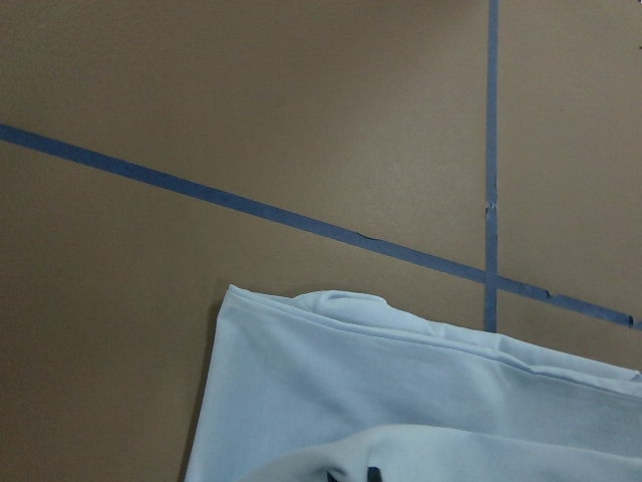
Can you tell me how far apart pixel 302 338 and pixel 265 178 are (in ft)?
0.356

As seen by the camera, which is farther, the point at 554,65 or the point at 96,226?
the point at 554,65

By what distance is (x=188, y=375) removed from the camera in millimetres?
251

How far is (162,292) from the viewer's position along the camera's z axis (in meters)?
0.262

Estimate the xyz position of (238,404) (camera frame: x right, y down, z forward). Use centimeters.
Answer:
(-4.5, 8.6, 25.1)

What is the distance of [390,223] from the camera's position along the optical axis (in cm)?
32.5

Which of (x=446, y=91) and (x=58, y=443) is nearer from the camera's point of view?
(x=58, y=443)

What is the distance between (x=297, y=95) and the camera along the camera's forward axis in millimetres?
340

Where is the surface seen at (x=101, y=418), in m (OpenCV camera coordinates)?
(-0.109, 0.087, 0.232)

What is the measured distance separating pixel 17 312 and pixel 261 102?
197 mm

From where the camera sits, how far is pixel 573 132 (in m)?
0.421

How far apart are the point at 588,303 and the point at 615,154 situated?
16.3 centimetres

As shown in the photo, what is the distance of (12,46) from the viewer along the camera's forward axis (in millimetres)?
287

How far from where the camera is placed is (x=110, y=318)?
0.249 metres

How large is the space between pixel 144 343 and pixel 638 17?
617mm

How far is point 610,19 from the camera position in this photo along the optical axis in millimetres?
506

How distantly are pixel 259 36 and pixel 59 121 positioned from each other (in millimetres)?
154

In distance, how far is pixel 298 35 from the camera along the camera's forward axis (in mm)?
361

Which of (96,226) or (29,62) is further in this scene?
(29,62)

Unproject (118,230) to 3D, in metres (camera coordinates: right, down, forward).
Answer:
(-0.116, -0.008, 0.267)

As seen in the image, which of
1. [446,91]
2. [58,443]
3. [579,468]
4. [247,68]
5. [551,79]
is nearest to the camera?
[58,443]

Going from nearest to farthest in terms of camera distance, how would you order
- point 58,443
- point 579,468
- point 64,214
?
point 58,443 → point 64,214 → point 579,468

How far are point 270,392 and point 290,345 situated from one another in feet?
0.089
